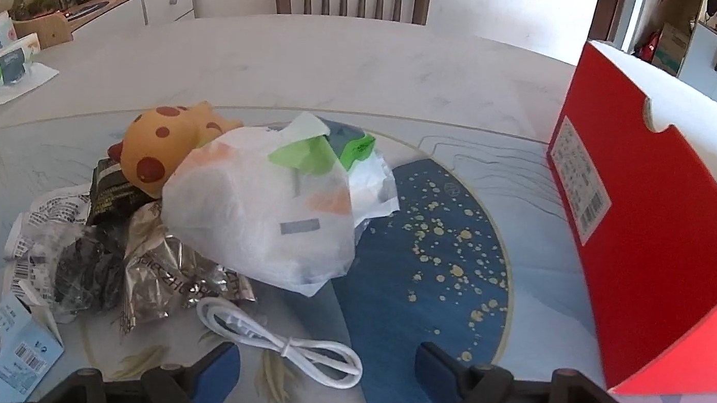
Q1. Check whether the white plastic bag near x=262, y=211 measures more than 10 cm from side to side. Reply YES or NO.
A1. NO

